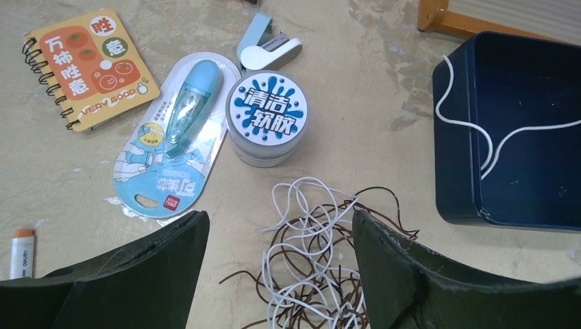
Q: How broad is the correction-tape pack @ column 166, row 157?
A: 7.6 cm
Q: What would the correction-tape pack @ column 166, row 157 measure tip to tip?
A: 16.9 cm
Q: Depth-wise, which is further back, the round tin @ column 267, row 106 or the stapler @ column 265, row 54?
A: the stapler
